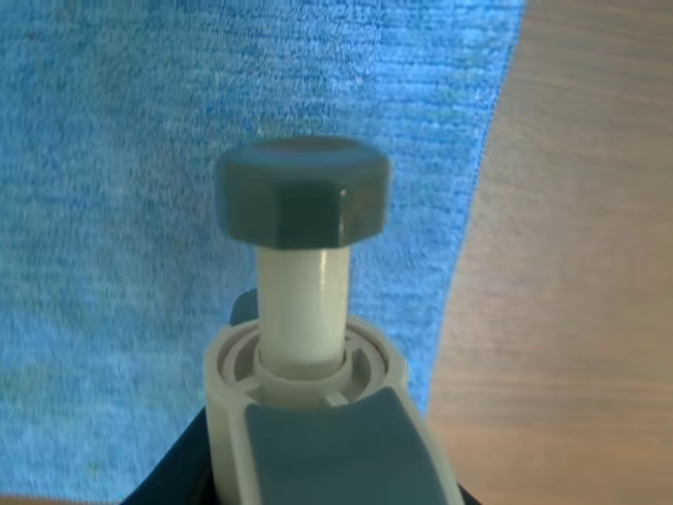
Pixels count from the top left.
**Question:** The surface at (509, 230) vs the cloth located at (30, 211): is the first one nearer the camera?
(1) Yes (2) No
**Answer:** 2

